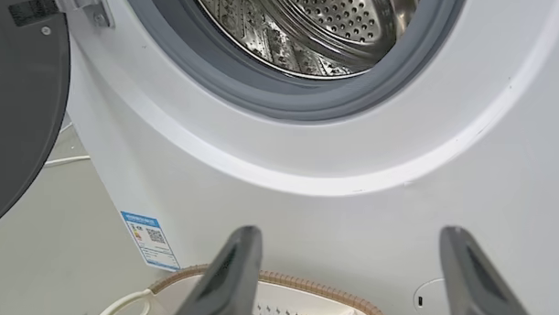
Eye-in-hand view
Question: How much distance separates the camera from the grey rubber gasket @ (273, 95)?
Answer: roughly 0.476 metres

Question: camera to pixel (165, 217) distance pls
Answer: roughly 0.647 metres

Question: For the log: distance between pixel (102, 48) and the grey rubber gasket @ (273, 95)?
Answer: roughly 0.207 metres

